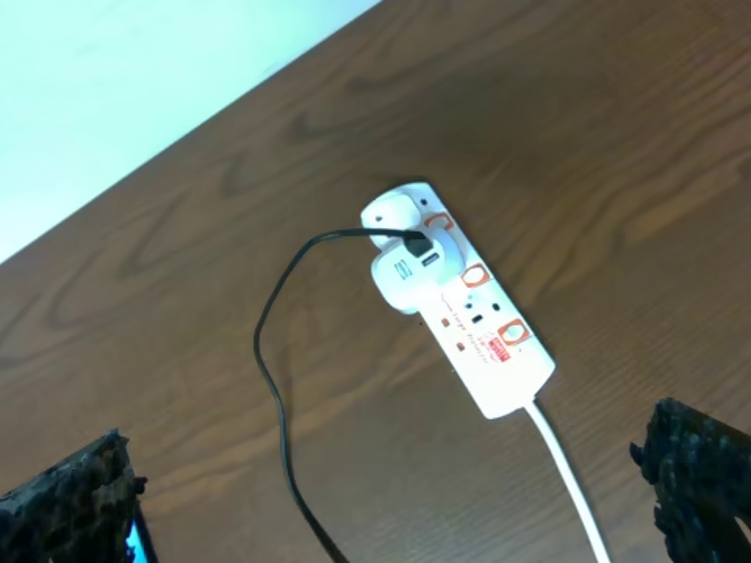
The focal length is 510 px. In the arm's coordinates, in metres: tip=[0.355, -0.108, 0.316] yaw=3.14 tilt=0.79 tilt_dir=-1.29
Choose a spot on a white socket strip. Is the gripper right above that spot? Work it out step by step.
White socket strip: pixel (485, 335)
Spot straight below the gripper: (484, 451)
Gap right in the picture ≈ 0.008 m
Gap up in the picture ≈ 0.085 m
Picture right, in the arm's axes = (cos(yaw), sin(yaw)) = (cos(3.14), sin(3.14)) = (-1.000, 0.002)
Picture up, in the arm's axes = (-sin(yaw), cos(yaw)) = (-0.002, -1.000)
Move = gap right · picture right + gap up · picture up = 0.008 · (-1.000, 0.002) + 0.085 · (-0.002, -1.000) = (-0.008, -0.085) m
Target = tip + move = (0.355, -0.108) + (-0.008, -0.085) = (0.347, -0.193) m
Distance to move = √((-0.008)² + (-0.085)²) = 0.085 m
Lined up (within 0.02 m)? 0.085 ≥ 0.02, so no
